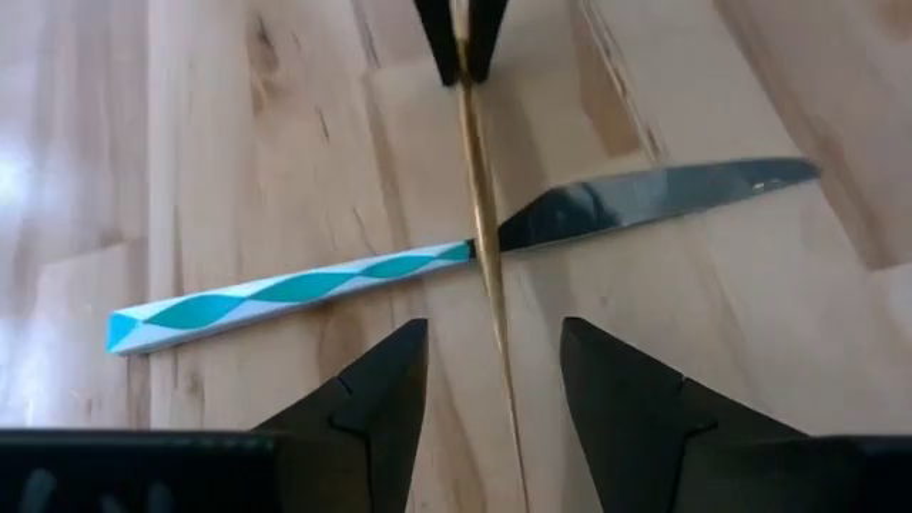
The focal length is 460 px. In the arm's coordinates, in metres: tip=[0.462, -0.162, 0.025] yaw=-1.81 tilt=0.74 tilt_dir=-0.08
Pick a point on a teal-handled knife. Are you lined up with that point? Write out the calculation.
Teal-handled knife: at (429, 264)
Where the gripper would land if lowered vertically: (507, 360)
Error right in the picture: about -0.022 m
Error up in the picture: about 0.029 m
Picture right, in the arm's axes = (cos(yaw), sin(yaw)) = (cos(-1.81), sin(-1.81)) = (-0.237, -0.972)
Picture up, in the arm's axes = (-sin(yaw), cos(yaw)) = (0.972, -0.237)
Move = error right * picture right + error up * picture up = -0.022 * (-0.237, -0.972) + 0.029 * (0.972, -0.237) = (0.033, 0.015) m
Target = tip + move = (0.462, -0.162) + (0.033, 0.015) = (0.495, -0.147) m
Length of the move = sqrt(0.033^2 + 0.015^2) = 0.036 m
Lined up (within 0.02 m)? 0.036 >= 0.02, so no
